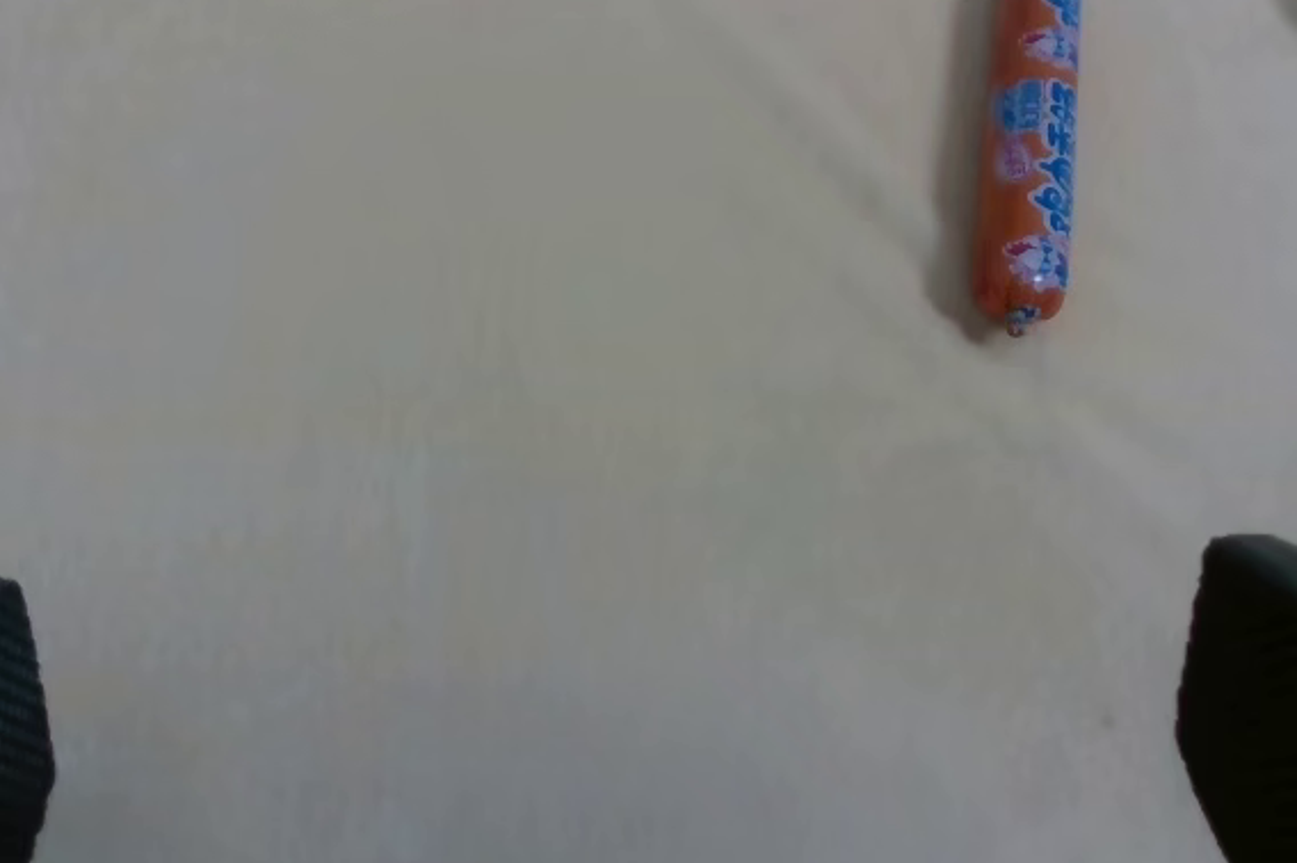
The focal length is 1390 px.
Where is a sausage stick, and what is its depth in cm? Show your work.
Location: (1035, 126)
Edges: (985, 133), (1074, 138)
Size in the image = √((1074 − 985)² + (138 − 133)²) = 89 px
Actual size ≈ 2.7 cm
Depth = focal length × actual size ÷ size in the image = 1390 × 2.7 ÷ 89 = 42.2 cm
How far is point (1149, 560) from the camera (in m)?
0.386
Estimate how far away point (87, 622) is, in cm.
36.8
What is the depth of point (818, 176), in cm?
45.7
